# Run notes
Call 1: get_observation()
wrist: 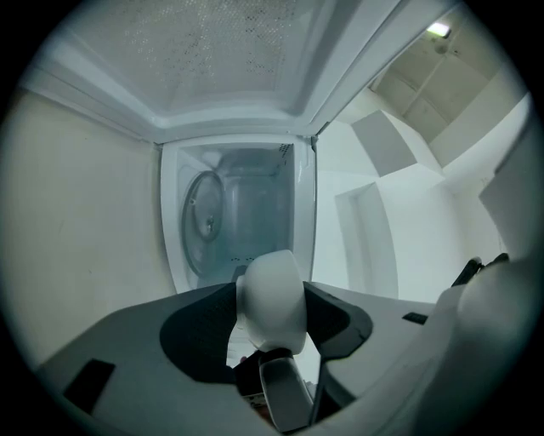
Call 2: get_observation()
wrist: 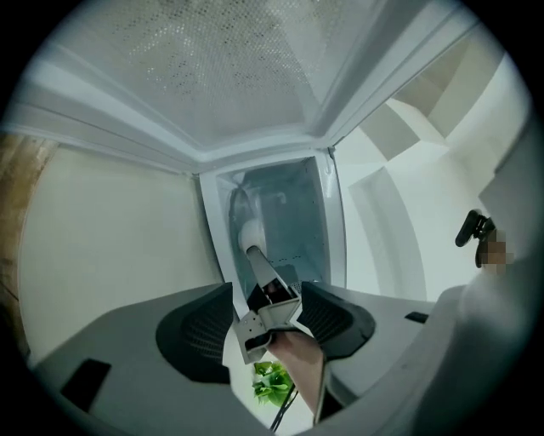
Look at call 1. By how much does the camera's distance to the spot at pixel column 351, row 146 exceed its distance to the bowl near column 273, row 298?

~42.1 cm

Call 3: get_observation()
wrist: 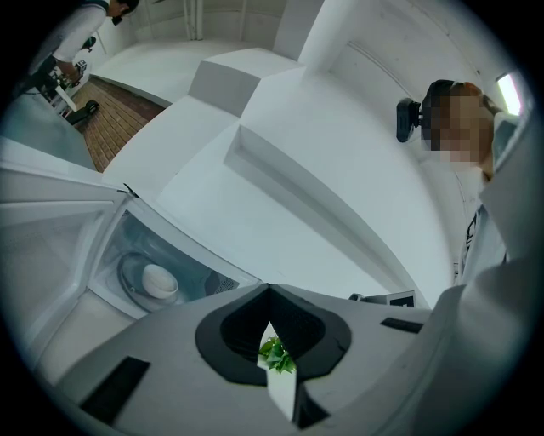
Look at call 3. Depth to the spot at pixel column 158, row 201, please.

~36.5 cm

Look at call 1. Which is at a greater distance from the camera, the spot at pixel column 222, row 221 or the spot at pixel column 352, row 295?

the spot at pixel column 222, row 221

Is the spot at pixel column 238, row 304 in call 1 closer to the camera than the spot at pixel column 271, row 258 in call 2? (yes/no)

yes

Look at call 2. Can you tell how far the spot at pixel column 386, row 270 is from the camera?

~47.0 cm

